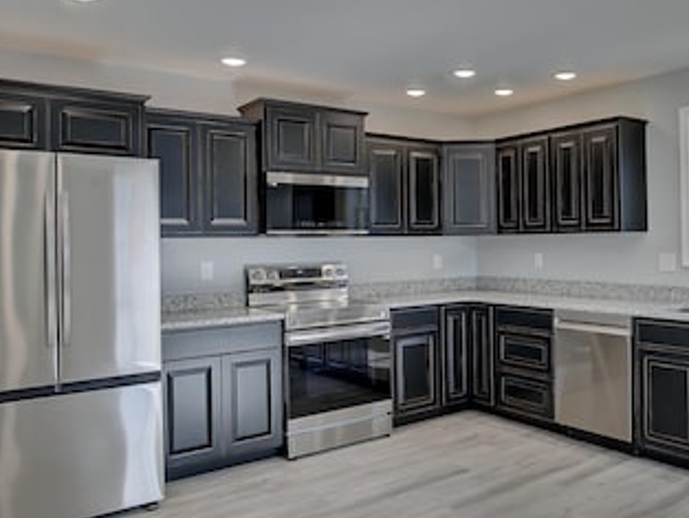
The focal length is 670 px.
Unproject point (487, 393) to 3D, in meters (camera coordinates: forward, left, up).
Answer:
(5.32, -1.17, -1.09)

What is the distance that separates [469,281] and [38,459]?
3782 millimetres

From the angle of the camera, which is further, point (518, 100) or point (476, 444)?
point (518, 100)

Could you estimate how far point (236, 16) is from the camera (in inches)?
145

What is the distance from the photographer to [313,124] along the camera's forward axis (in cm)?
494

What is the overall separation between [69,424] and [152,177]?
1344mm

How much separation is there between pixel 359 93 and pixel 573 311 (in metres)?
2.46

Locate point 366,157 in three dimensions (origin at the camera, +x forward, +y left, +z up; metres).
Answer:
(5.27, -0.20, 0.79)

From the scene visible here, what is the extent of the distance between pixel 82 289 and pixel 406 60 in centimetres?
235

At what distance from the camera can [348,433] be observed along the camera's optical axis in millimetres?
4770

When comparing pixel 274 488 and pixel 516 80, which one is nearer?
pixel 274 488

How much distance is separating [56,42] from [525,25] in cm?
273

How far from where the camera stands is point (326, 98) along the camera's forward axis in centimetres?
556

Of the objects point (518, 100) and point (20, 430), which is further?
point (518, 100)

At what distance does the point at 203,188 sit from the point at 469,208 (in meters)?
2.20

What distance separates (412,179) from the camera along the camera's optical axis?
5.56 meters

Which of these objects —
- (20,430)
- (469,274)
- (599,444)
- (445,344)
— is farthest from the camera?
(469,274)

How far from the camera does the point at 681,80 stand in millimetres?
4339

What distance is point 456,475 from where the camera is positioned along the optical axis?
4020mm

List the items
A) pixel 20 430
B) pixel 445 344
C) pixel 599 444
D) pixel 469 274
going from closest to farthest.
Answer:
pixel 20 430
pixel 599 444
pixel 445 344
pixel 469 274

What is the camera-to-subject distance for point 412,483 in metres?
3.94

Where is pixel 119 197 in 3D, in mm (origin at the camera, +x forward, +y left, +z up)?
(3867, 1150, 332)

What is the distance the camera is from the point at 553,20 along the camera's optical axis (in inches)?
137
